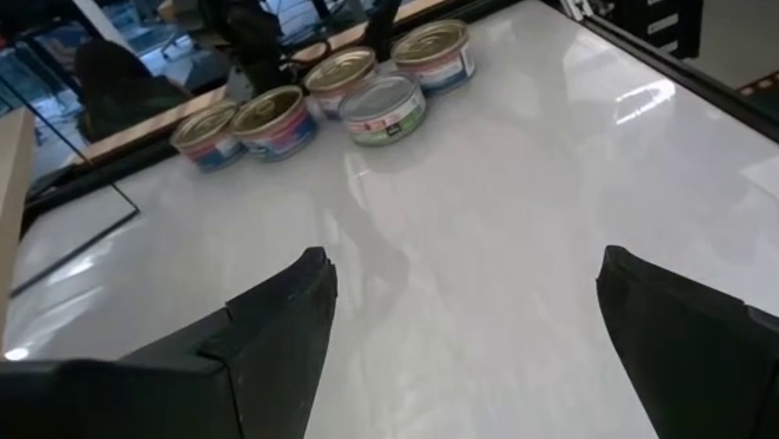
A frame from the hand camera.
How wide is the small round metal tin at column 385, row 107, so I know how far to open the claw in cm? Just the number. Answer: 7.9
